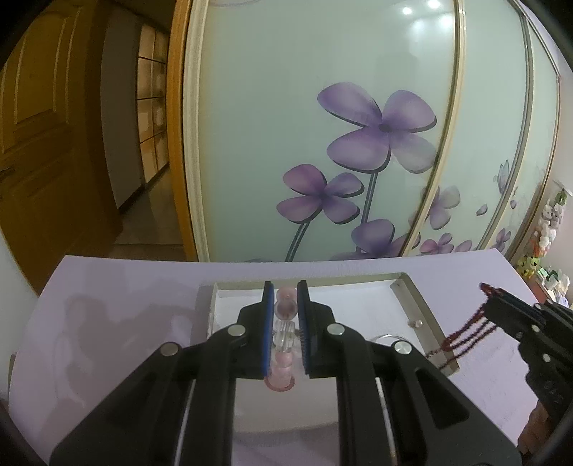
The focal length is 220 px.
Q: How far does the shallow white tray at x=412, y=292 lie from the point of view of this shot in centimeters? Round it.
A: 30 centimetres
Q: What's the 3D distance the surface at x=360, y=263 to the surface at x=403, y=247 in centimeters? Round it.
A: 61 centimetres
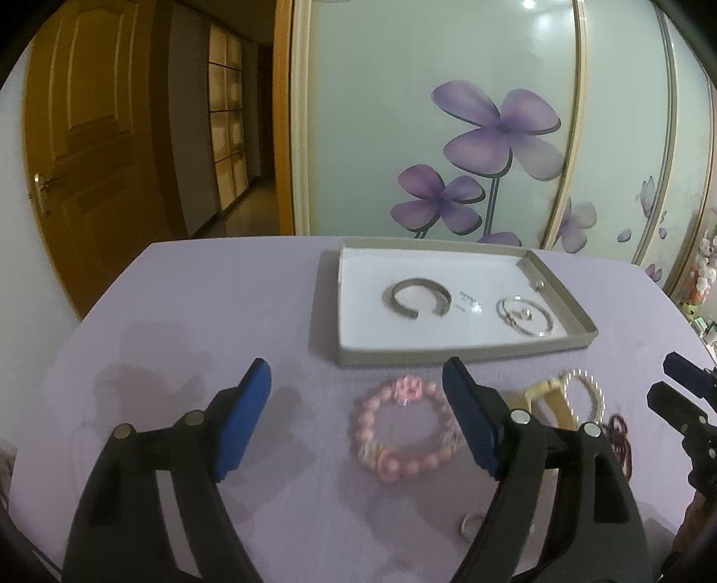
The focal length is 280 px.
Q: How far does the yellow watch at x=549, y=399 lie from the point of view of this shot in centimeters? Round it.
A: 18 centimetres
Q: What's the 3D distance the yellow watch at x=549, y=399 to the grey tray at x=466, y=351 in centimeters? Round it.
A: 9 centimetres
